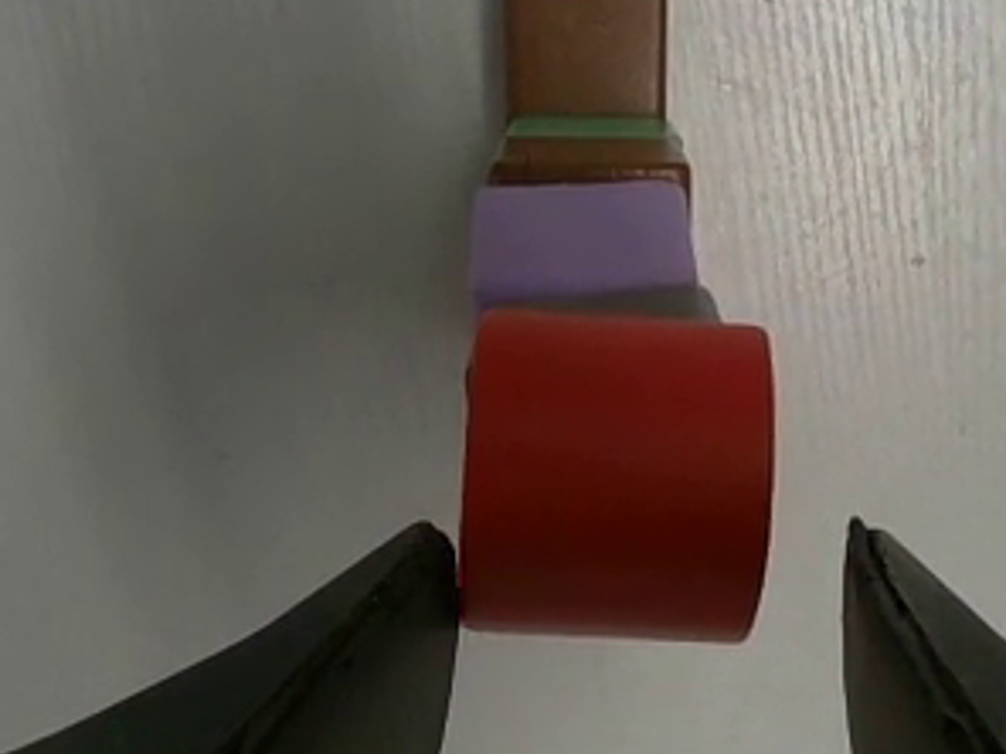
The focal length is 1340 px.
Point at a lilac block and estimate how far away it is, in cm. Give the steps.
Position in the image: (542, 239)
Opposite edges: (472, 249), (688, 225)
Size in pixels = √((688 − 472)² + (249 − 225)²) = 217 px
Actual size ≈ 3.0 cm
Depth = focal length × actual size ÷ size in pixels = 1340 × 3.0 ÷ 217 = 18.5 cm
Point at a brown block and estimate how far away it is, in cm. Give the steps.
Position in the image: (586, 11)
Opposite edges: (508, 35), (664, 35)
Size in pixels = 664 − 508 = 156 px
Actual size ≈ 2.8 cm
Depth = focal length × actual size ÷ size in pixels = 1340 × 2.8 ÷ 156 = 24.1 cm
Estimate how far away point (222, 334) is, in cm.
28.4
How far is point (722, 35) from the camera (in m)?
0.273
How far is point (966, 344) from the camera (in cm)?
29.9
